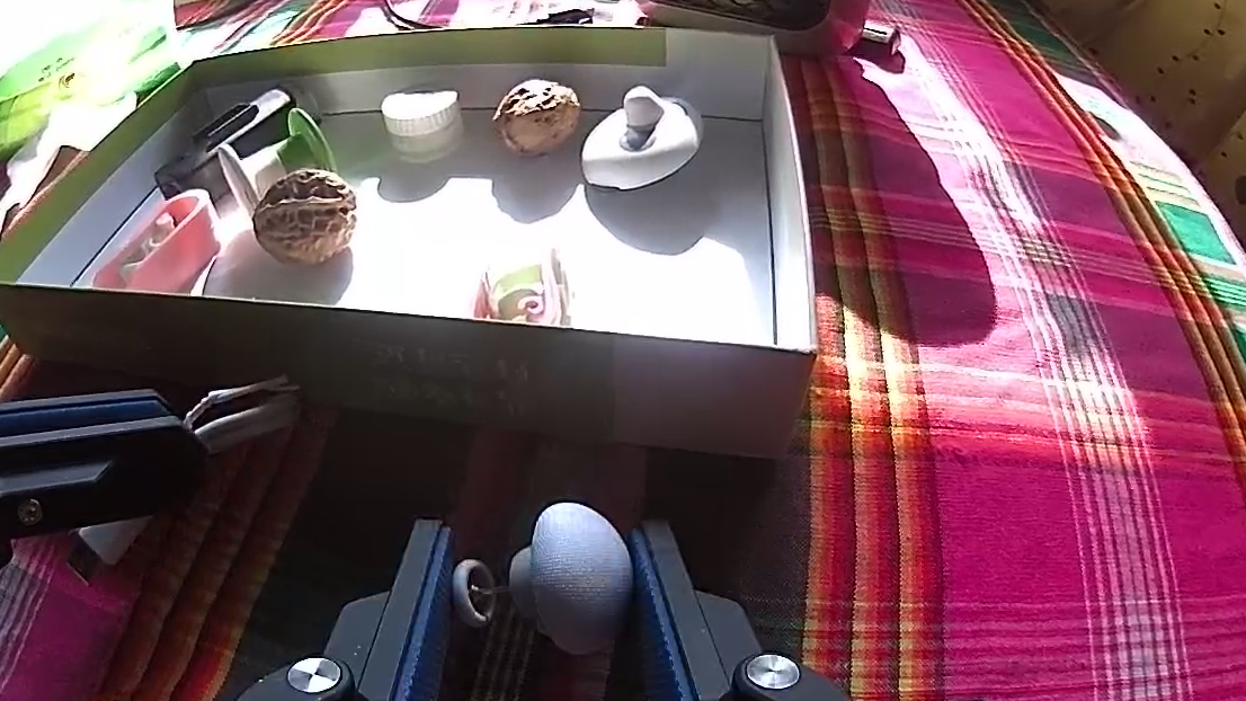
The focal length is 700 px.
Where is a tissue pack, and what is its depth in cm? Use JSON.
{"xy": [55, 29], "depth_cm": 30.8}
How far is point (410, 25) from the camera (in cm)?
32.8
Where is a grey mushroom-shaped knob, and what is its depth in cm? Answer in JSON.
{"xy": [581, 589], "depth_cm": 10.3}
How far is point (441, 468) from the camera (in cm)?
15.4
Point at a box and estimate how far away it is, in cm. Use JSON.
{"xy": [427, 367], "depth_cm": 14.5}
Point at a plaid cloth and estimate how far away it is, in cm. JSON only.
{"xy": [1047, 345], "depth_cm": 15.6}
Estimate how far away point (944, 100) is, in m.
0.245
